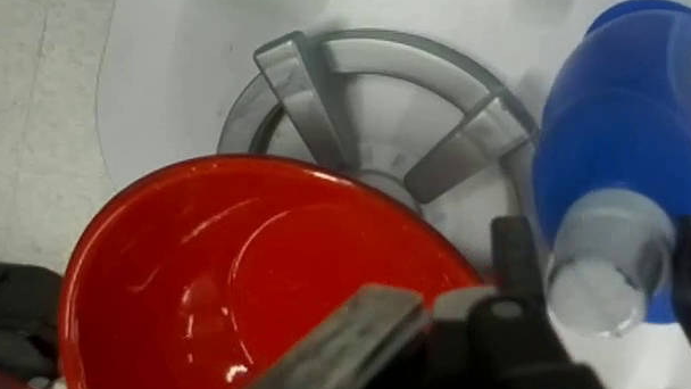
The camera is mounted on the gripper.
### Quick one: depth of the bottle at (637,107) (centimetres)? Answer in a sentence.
The z-distance from the camera to the bottle at (637,107) is 18cm.

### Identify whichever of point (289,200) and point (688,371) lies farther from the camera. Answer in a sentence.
Seen from the camera, of point (289,200) and point (688,371) the further one is point (289,200).

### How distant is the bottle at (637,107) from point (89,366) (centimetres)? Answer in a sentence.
Measured point to point, point (89,366) and the bottle at (637,107) are 21cm apart.

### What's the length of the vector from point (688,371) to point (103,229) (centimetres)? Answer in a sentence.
Point (688,371) and point (103,229) sit about 18cm from each other.

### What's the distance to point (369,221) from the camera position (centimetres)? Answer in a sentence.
Point (369,221) appears at a camera distance of 28cm.

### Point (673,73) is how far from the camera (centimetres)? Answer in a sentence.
The distance between the lens and point (673,73) is 19cm.

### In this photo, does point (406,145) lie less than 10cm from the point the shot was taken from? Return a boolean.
False

